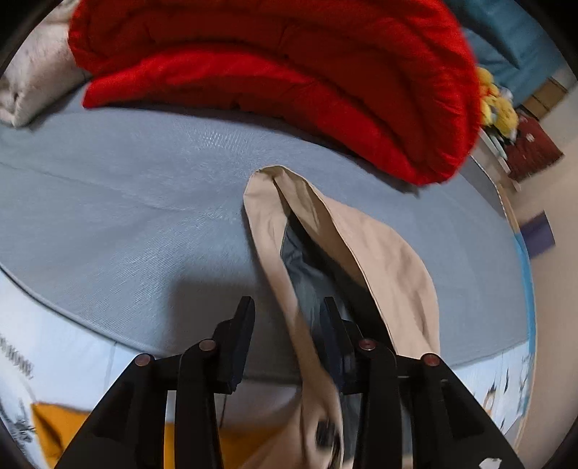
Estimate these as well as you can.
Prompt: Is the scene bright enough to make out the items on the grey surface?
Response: Yes, the scene is lit well enough to see the items clearly.

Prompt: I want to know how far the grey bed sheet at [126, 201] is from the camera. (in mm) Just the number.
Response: 161

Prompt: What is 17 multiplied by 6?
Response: It is 102

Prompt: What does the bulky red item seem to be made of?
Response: Soft, padded fabric

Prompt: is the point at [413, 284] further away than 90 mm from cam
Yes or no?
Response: yes

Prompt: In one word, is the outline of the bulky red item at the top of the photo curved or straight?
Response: Curved

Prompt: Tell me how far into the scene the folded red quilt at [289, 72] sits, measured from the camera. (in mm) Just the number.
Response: 180

